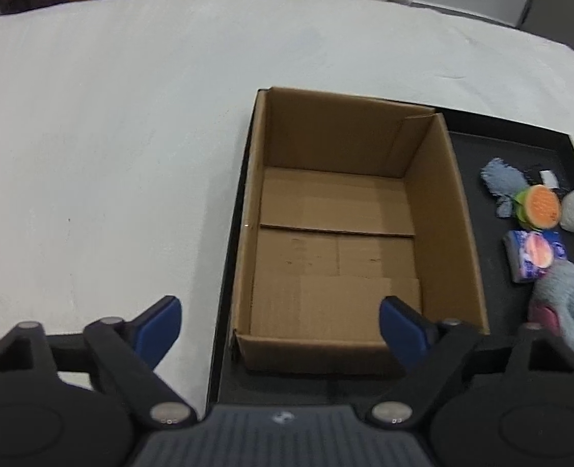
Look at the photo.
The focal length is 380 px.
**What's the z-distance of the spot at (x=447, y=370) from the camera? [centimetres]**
Approx. 7.5 centimeters

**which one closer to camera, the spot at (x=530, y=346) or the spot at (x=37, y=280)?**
The spot at (x=530, y=346)

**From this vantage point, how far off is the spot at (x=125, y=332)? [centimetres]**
Approx. 10.1 centimeters

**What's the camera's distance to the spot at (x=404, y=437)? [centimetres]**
Approx. 5.5 centimeters

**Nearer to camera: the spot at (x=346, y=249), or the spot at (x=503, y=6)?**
The spot at (x=346, y=249)

